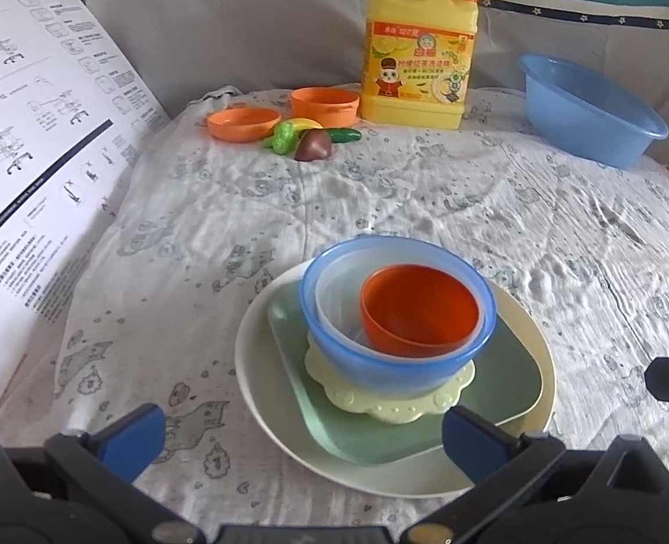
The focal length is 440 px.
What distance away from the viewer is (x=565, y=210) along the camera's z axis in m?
0.442

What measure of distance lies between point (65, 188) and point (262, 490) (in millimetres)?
361

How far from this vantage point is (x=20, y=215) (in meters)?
0.313

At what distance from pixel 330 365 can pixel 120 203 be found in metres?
0.352

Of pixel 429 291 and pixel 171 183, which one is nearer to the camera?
pixel 429 291

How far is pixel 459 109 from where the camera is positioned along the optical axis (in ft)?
1.875

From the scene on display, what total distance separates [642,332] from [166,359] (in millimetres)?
365

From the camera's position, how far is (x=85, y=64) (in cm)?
49.9

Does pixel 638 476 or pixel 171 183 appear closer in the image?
pixel 638 476

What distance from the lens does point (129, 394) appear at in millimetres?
228

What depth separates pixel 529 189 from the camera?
0.469 meters

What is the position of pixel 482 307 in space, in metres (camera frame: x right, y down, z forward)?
(0.081, 0.018, 0.226)

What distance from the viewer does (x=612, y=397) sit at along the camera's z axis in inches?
9.35

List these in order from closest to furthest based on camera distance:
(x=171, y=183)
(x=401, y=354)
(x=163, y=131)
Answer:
(x=401, y=354), (x=171, y=183), (x=163, y=131)

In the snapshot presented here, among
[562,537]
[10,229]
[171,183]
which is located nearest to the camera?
[562,537]

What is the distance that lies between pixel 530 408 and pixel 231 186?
0.337 meters

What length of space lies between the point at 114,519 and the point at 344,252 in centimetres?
20.9

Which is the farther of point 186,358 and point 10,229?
point 10,229

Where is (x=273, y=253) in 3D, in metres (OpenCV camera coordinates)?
(-0.047, -0.014, 0.329)

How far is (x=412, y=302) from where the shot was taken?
0.249 meters

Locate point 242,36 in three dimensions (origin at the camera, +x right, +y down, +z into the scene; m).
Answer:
(-0.144, -0.395, 0.637)

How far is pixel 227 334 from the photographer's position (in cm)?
27.0

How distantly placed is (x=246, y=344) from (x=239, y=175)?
0.251 metres
